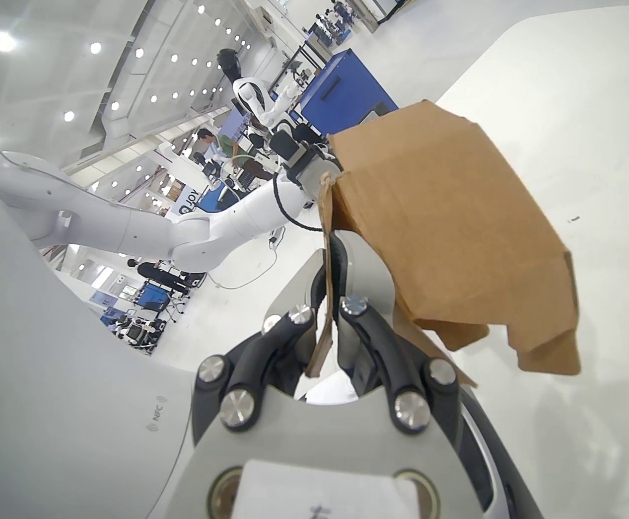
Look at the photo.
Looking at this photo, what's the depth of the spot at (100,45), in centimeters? Depth: 357.3 cm.
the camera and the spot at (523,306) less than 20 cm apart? Yes
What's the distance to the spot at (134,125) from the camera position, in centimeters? 540.1 cm or so.
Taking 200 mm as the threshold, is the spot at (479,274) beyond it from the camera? No
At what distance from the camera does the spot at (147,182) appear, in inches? The depth is 226.3 in.
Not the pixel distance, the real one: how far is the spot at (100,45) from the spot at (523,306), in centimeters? I get 632.8 cm.
